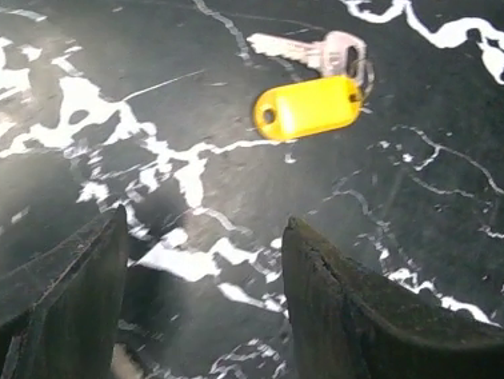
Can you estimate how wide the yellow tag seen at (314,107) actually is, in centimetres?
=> 2.2 cm
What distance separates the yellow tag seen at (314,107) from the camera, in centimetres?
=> 21.7 cm
